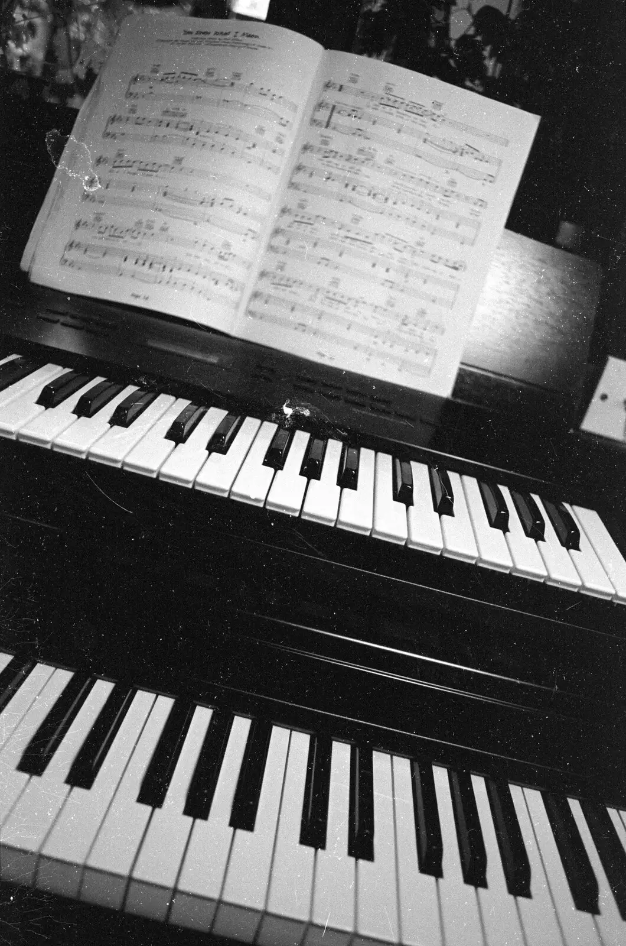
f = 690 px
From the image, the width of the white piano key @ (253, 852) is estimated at 2.5 cm.
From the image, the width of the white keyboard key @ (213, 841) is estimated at 2.6 cm.
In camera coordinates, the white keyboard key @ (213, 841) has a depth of 44.0 cm.
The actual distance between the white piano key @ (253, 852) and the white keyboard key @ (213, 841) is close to 2.7 cm.
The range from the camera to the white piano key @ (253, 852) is 44.1 cm.
